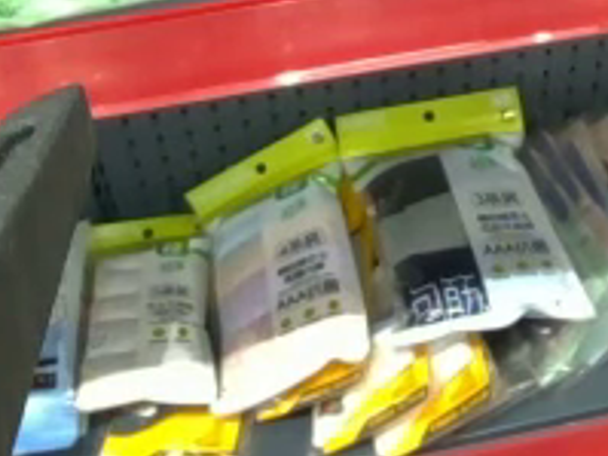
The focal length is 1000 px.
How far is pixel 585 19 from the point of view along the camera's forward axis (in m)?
0.42

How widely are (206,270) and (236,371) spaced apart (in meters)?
0.10

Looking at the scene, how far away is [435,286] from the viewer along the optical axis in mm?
710

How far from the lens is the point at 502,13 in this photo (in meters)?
0.42

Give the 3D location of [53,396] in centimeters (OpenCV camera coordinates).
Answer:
(-17.4, 11.7, 74.0)

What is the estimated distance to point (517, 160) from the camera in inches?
31.21

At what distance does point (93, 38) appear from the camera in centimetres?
40.0

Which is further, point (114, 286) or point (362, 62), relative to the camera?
point (114, 286)

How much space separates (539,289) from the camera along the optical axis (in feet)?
2.31

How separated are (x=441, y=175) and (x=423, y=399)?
171 millimetres

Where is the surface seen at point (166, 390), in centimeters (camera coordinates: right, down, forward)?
(-9.7, 11.4, 74.6)

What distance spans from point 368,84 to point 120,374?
0.30 m

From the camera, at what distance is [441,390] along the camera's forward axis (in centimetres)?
70.9

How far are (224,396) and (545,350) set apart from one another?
232 mm

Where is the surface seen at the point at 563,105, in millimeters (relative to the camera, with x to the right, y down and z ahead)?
(227, -107, 862)

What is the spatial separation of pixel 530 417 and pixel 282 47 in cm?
42.2

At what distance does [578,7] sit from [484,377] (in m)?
0.35

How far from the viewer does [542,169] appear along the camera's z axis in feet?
2.65

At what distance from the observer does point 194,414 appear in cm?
75.9
